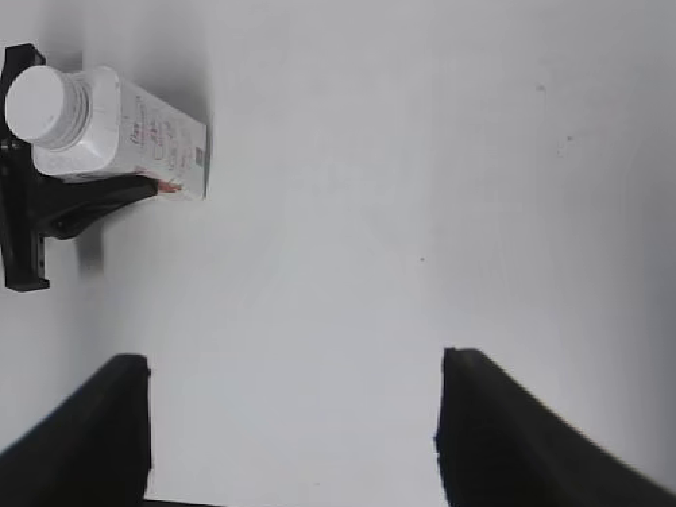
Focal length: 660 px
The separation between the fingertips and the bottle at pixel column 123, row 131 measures 26.7cm.
